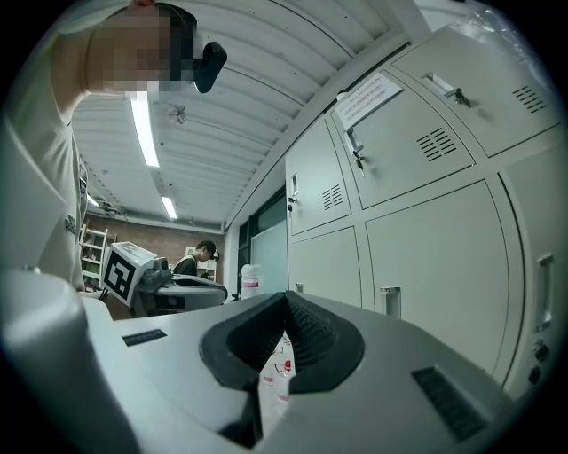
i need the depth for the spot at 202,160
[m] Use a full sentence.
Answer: Along the camera's viewing axis, the spot at 202,160 is 1.87 metres out.
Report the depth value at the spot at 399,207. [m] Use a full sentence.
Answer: The camera is separated from the spot at 399,207 by 0.22 metres.
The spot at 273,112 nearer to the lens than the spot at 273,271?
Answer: yes
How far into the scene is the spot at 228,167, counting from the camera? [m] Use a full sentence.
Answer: The range from the camera to the spot at 228,167 is 2.08 metres.
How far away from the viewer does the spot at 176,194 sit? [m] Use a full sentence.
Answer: Relative to the camera, the spot at 176,194 sits at a depth of 2.64 metres.
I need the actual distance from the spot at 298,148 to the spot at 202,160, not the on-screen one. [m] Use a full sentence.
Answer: As the crow flies, the spot at 298,148 to the spot at 202,160 is 2.02 metres.
